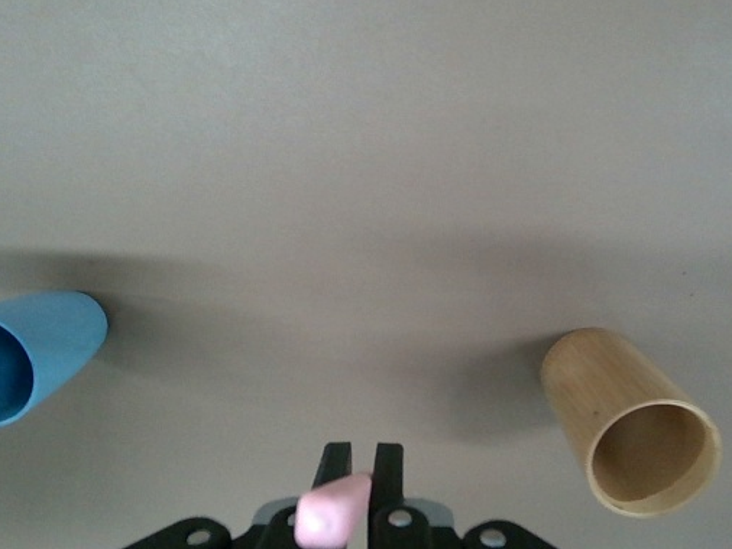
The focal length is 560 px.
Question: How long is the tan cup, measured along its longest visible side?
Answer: 139 mm, roughly.

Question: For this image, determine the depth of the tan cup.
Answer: I'd say 389 mm.

